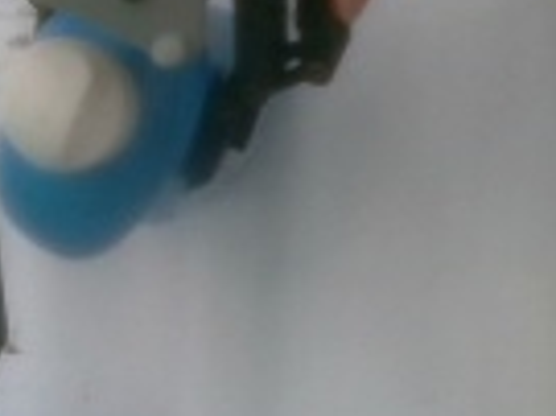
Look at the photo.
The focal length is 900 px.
The white cap near (x=63, y=105) has a depth from the camera of 212 millimeters.
The point at (x=63, y=59) is at a depth of 214 millimeters.
Looking at the point at (x=51, y=88) and the point at (x=418, y=356), what sits nearer the lens is the point at (x=51, y=88).
Along the camera's viewing axis, the point at (x=142, y=2) is 167 millimeters out.
